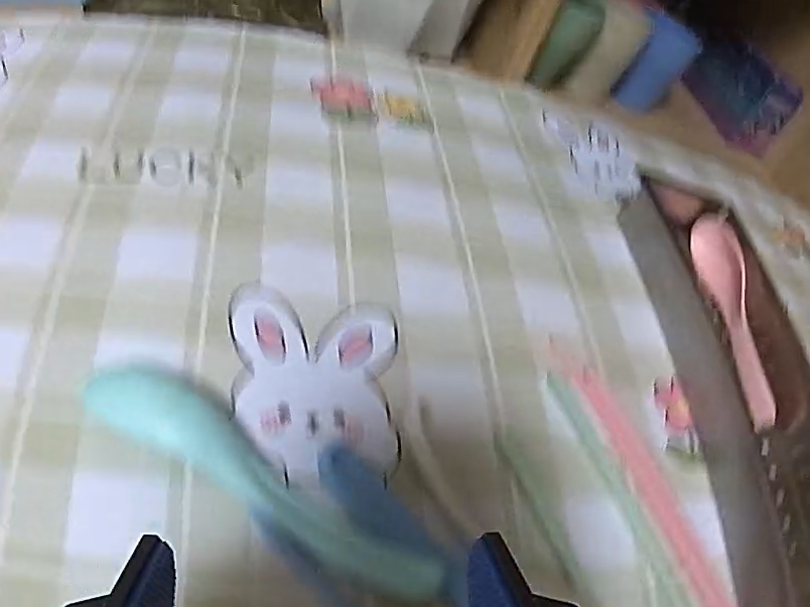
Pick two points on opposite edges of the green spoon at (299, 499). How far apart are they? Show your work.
Real size ≈ 15.5 cm
Opposite edges: (98, 371), (442, 590)
Size in pixels = √((442 − 98)² + (590 − 371)²) = 408 px
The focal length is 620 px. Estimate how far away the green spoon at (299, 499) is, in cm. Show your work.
Depth = focal length × real size / size in pixels = 620 × 15.5 / 408 = 23.6 cm
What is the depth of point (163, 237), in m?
0.28
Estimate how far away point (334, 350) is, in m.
0.26
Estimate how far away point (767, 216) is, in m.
0.46
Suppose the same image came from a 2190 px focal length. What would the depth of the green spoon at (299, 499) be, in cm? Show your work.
Depth = focal length × real size / size in pixels = 2190 × 15.5 / 408 = 83.2 cm
